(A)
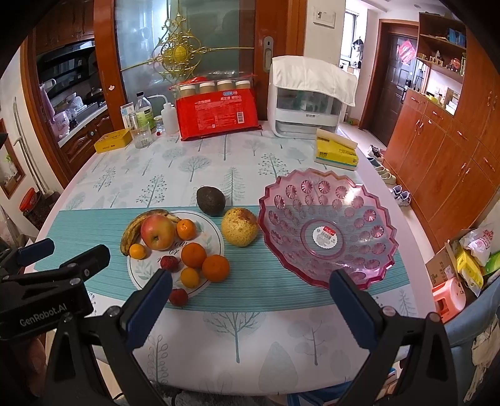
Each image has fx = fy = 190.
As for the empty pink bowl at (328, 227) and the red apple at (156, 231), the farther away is the empty pink bowl.
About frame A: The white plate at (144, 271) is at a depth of 312 millimeters.
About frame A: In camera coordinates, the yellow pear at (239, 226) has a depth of 319 millimeters.
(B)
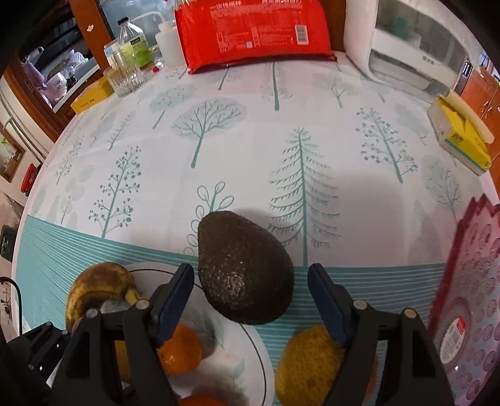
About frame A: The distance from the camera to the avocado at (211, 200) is 375 millimeters.
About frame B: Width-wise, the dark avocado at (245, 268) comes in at 55 millimeters.
